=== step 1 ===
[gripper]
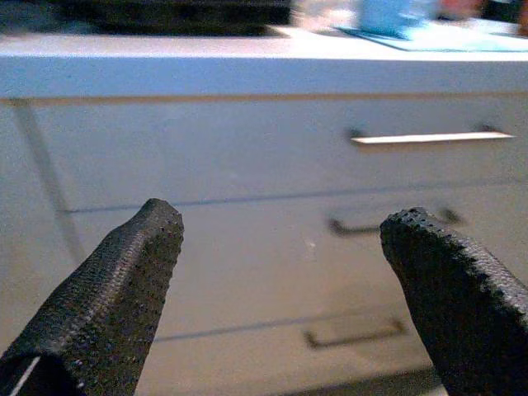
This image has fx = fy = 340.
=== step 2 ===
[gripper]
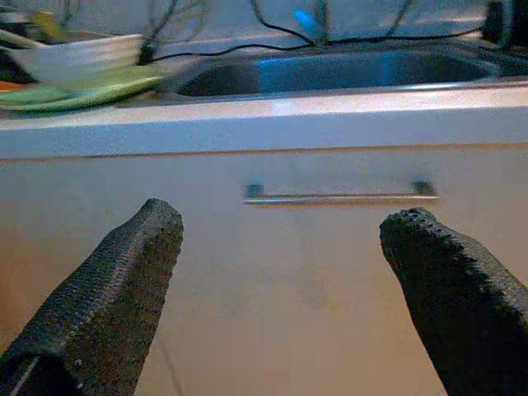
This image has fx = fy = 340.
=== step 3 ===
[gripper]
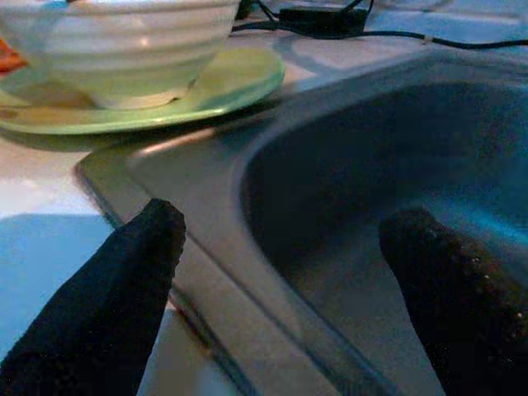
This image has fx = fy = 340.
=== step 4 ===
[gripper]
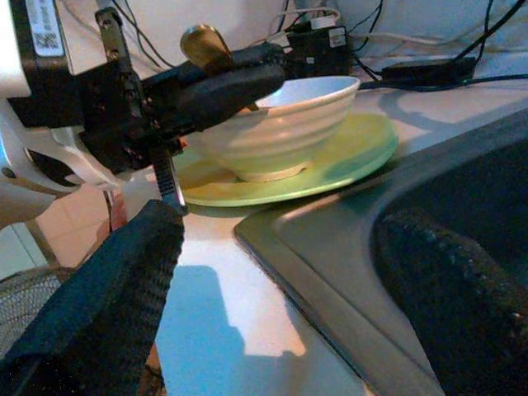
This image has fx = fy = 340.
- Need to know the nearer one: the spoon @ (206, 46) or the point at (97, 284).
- The point at (97, 284).
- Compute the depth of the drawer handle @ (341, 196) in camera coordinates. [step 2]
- 34.6 cm.
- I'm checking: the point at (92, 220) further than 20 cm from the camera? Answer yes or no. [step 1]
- Yes.
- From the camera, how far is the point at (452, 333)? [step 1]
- 7.1 cm.
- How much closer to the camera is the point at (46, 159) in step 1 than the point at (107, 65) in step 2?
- 8.6 cm.
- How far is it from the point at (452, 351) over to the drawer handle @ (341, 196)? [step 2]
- 27.9 cm.
